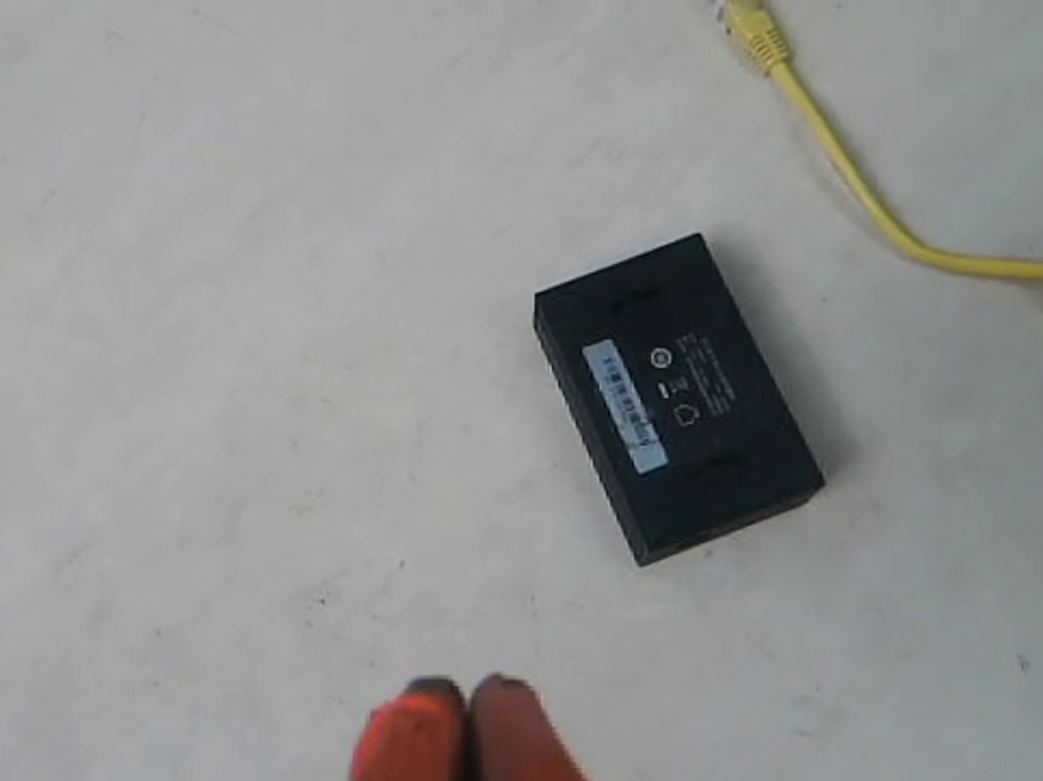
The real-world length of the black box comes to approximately 8.2 centimeters.
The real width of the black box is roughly 5.3 centimeters.
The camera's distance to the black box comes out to 28.7 centimeters.
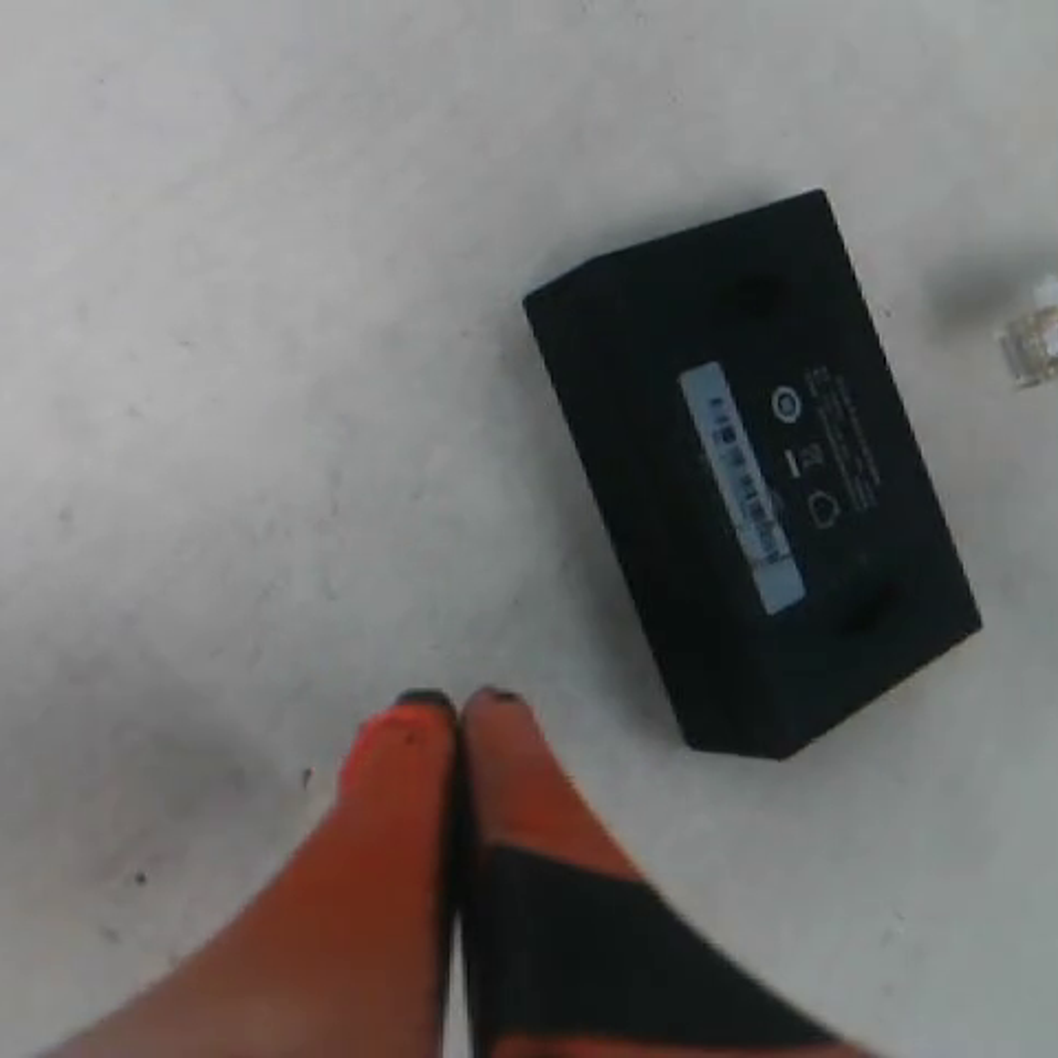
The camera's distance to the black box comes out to 16.9 centimeters.
